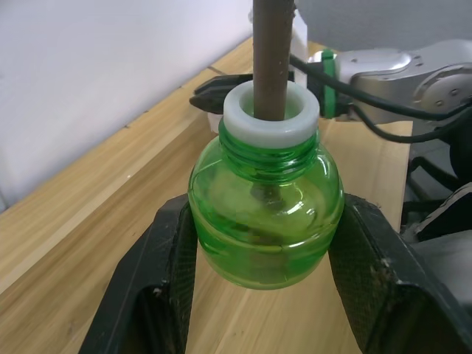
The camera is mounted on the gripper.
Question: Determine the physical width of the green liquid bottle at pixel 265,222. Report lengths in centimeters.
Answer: 3.9 cm

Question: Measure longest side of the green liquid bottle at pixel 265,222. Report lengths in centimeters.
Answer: 5.5 cm

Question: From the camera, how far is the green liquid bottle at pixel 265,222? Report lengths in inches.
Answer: 2.7 in

